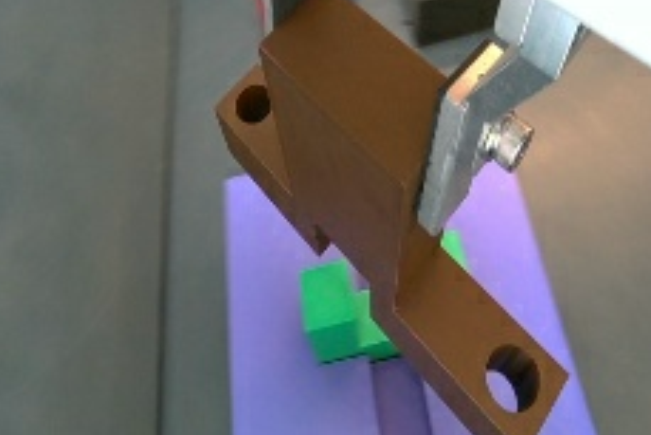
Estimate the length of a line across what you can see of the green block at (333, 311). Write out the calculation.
Real size ≈ 3.4 cm
Edges: (302, 319), (357, 305)
Apparent size = √((357 − 302)² + (319 − 305)²) = 57 px
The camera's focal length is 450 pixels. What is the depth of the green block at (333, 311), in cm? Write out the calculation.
Depth = focal length × real size / apparent size = 450 × 3.4 / 57 = 26.8 cm
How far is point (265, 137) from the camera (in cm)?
23.6
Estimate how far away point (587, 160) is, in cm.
40.1
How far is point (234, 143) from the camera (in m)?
0.251
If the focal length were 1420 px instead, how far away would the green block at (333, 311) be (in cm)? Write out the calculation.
Depth = focal length × real size / apparent size = 1420 × 3.4 / 57 = 84.7 cm
